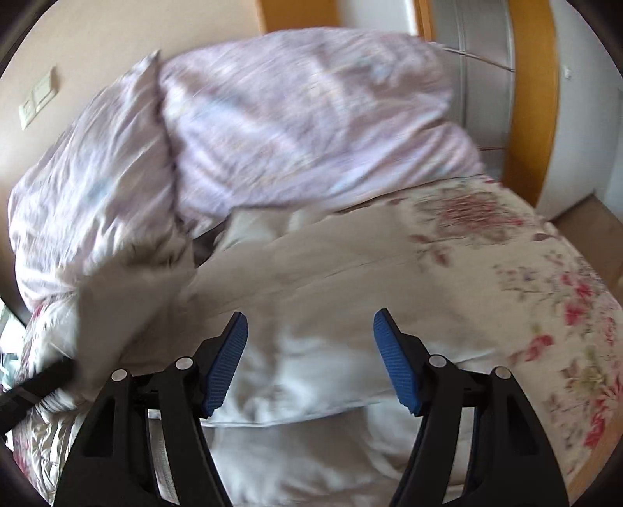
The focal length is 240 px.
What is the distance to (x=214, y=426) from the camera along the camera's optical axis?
12.9 cm

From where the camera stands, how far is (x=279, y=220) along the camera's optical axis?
1.031 ft

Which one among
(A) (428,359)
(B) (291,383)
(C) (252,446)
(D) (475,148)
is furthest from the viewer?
(D) (475,148)

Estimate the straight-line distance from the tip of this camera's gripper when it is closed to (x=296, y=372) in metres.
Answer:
0.056

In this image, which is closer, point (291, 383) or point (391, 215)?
point (291, 383)

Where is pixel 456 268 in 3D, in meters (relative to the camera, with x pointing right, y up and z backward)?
(0.167, -0.017, -0.235)

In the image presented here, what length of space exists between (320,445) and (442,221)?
0.309 m

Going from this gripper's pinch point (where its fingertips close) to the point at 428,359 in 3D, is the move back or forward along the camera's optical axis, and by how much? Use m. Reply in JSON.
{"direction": "back", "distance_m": 0.059}

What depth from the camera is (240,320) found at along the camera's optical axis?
4.04 inches

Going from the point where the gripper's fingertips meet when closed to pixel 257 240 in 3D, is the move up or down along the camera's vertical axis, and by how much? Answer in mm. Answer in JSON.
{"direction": "up", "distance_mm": 53}

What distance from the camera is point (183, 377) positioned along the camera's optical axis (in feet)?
0.199

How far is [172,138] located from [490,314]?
510 mm

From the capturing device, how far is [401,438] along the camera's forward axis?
4.19 inches

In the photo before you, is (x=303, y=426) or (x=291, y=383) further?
(x=291, y=383)

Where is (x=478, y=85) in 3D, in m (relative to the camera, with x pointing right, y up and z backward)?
(0.837, 0.832, -0.740)

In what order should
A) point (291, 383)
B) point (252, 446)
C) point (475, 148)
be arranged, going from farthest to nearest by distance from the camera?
point (475, 148), point (291, 383), point (252, 446)

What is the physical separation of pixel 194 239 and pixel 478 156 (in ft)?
1.868

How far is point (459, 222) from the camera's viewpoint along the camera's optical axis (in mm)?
292

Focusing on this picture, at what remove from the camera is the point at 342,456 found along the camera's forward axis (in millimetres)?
102

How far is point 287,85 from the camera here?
301 mm

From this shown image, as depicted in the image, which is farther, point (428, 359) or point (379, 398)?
point (379, 398)

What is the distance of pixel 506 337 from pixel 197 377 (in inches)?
9.33

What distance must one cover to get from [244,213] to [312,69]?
25.5cm

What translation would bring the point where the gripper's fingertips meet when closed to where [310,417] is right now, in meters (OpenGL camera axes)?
(-0.001, -0.069, 0.002)

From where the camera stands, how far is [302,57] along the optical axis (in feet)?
0.959

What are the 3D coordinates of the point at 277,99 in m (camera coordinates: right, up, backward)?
(-0.050, 0.232, -0.305)

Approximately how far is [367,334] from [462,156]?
412 millimetres
